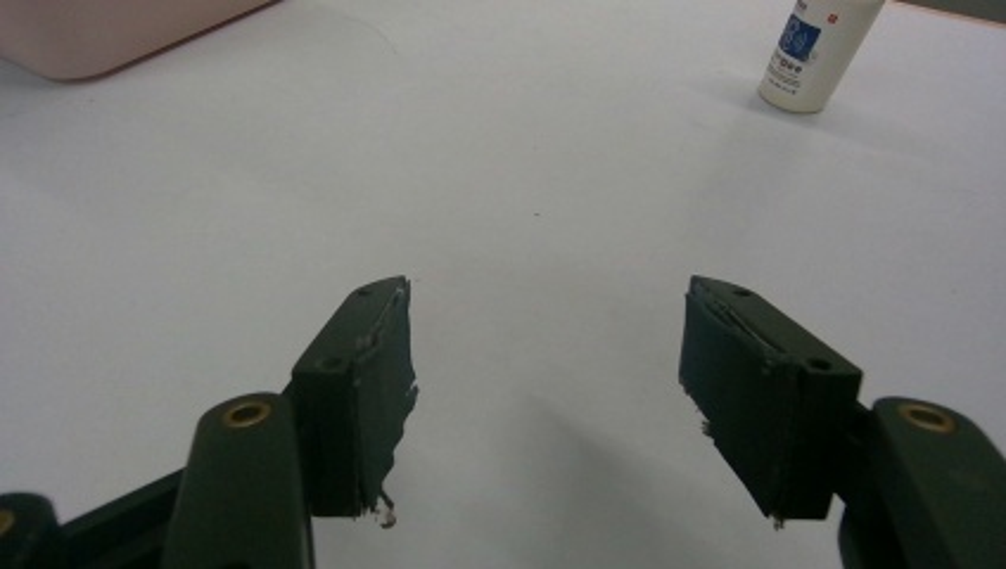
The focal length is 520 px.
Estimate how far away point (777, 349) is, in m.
0.073
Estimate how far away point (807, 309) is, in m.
0.163
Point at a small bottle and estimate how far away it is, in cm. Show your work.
Pixel: (817, 53)
Edges: (784, 28), (848, 65)
Size in the image = sqrt((848 - 784)^2 + (65 - 28)^2) = 74 px
Physical size ≈ 3.1 cm
Distance from the camera = focal length * physical size / size in the image = 520 * 3.1 / 74 = 21.8 cm
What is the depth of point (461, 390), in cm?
14.0
